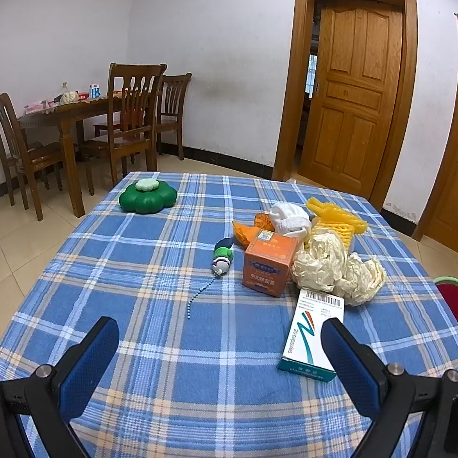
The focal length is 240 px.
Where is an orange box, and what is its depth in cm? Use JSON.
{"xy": [269, 256], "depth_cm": 22.2}
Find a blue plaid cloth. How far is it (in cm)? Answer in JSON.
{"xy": [190, 408], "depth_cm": 14.9}
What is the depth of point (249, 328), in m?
0.21
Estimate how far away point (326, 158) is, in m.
2.00
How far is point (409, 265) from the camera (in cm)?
30.4
